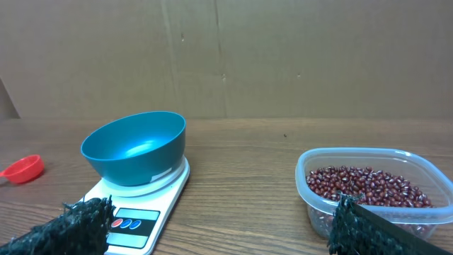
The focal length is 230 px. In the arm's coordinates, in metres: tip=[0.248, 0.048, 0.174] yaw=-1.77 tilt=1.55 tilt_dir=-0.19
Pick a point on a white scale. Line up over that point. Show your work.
White scale: pixel (135, 215)
Going straight down, the gripper lands: below the picture
Offset right in the picture ≈ -0.144 m
Offset up in the picture ≈ 0.163 m
Picture right, in the arm's axes = (cos(yaw), sin(yaw)) = (cos(-1.77), sin(-1.77)) = (-0.198, -0.980)
Picture up, in the arm's axes = (-sin(yaw), cos(yaw)) = (0.980, -0.198)
Move = offset right × picture right + offset up × picture up = -0.144 × (-0.198, -0.980) + 0.163 × (0.980, -0.198) = (0.188, 0.109) m
New position = tip + move = (0.248, 0.048) + (0.188, 0.109) = (0.436, 0.157) m
Distance to move = √(0.188² + 0.109²) = 0.217 m
Lined up already (within 0.02 m)? 0.217 ≥ 0.02, so no
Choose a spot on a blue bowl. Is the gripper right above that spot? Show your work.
Blue bowl: pixel (135, 148)
Going straight down, the gripper lands: below the picture
Offset right in the picture ≈ -0.190 m
Offset up in the picture ≈ 0.308 m
Picture right, in the arm's axes = (cos(yaw), sin(yaw)) = (cos(-1.77), sin(-1.77)) = (-0.198, -0.980)
Picture up, in the arm's axes = (-sin(yaw), cos(yaw)) = (0.980, -0.198)
Move = offset right × picture right + offset up × picture up = -0.190 × (-0.198, -0.980) + 0.308 × (0.980, -0.198) = (0.339, 0.125) m
New position = tip + move = (0.248, 0.048) + (0.339, 0.125) = (0.587, 0.173) m
Distance to move = √(0.339² + 0.125²) = 0.361 m
Lined up (within 0.02 m)? 0.361 ≥ 0.02, so no
